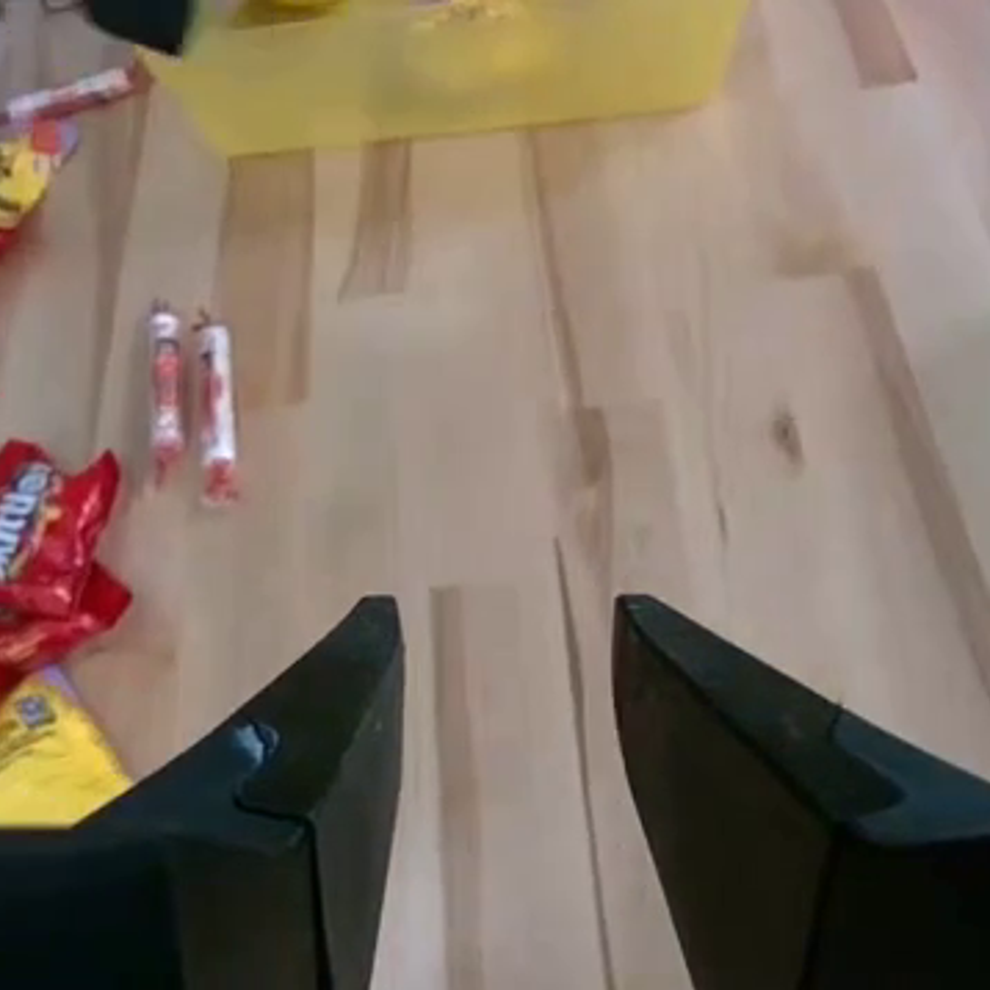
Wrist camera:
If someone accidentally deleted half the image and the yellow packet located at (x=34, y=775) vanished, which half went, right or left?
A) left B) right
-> A
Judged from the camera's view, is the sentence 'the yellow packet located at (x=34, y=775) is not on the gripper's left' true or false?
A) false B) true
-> A
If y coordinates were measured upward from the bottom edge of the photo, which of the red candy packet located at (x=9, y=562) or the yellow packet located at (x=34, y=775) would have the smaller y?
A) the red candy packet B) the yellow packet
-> B
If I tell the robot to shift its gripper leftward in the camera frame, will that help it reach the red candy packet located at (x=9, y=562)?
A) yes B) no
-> A
